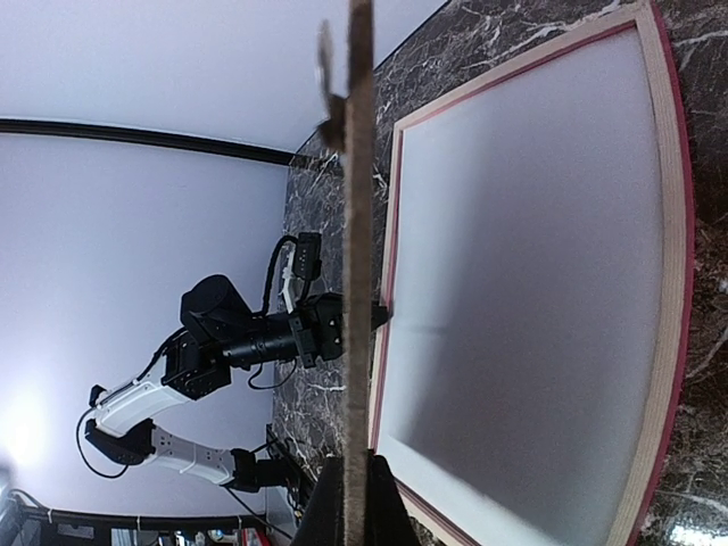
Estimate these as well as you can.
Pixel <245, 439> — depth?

Its depth is about 93.4 cm.

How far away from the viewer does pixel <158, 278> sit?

I'd estimate 87.7 cm.

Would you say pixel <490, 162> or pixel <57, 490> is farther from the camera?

The more distant is pixel <57, 490>.

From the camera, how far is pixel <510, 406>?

Depth: 28.1 cm.

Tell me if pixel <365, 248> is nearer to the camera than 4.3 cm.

no

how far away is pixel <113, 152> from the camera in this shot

Somewhere near 84.0 cm.

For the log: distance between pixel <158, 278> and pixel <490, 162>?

Roughly 82.3 cm in a straight line.

